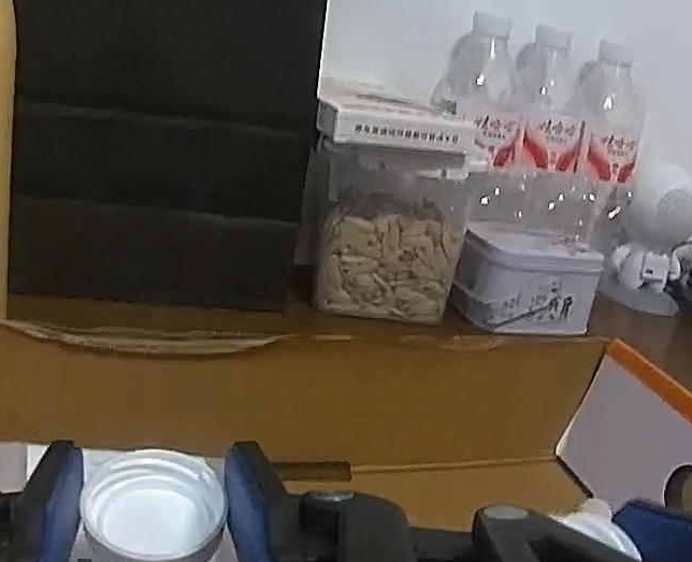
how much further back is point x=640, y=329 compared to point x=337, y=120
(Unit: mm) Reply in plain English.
About 179 millimeters further away.
